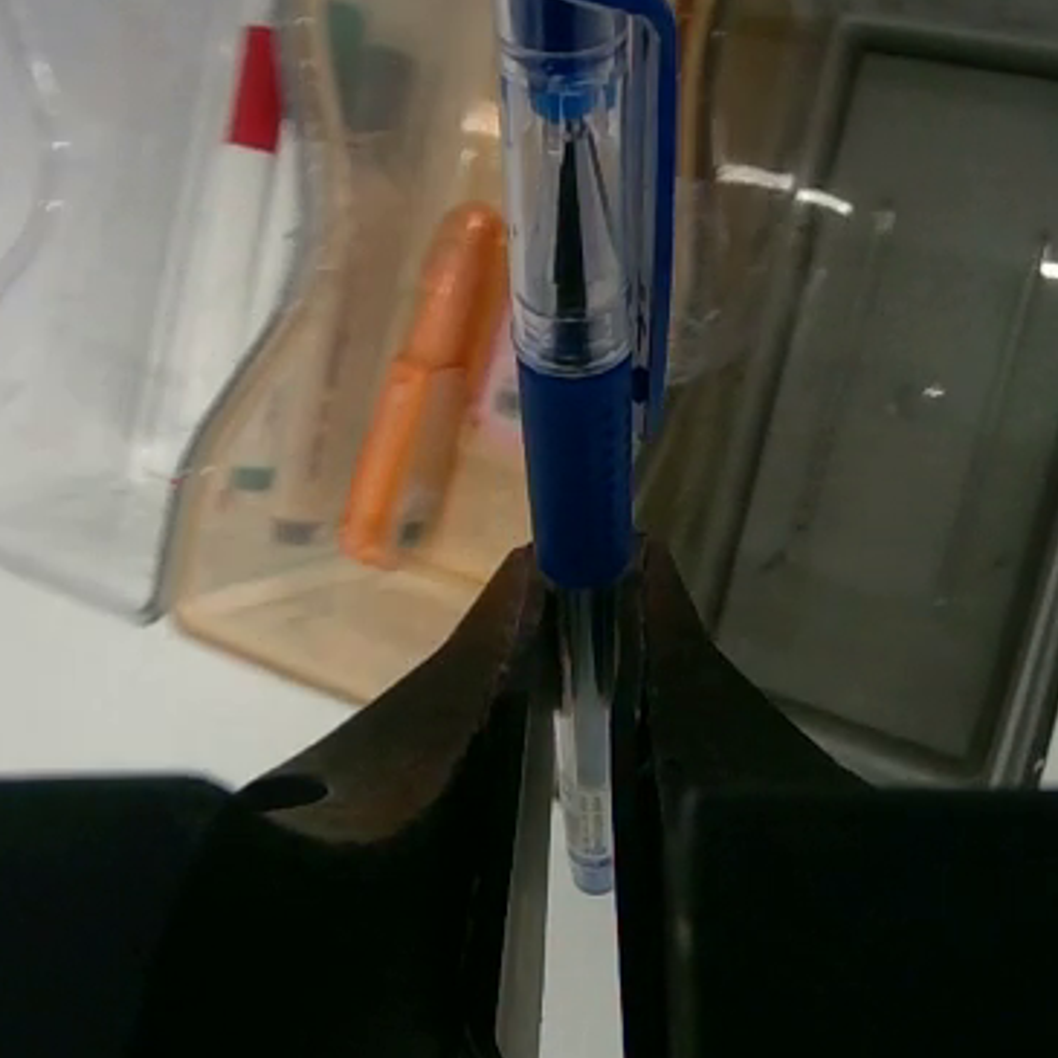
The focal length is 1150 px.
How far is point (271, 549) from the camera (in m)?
0.241
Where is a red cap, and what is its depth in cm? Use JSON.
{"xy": [265, 126], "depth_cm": 28.2}
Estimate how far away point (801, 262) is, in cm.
23.8
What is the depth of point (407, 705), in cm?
9.1
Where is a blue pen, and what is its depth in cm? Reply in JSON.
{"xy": [581, 18], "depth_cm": 8.7}
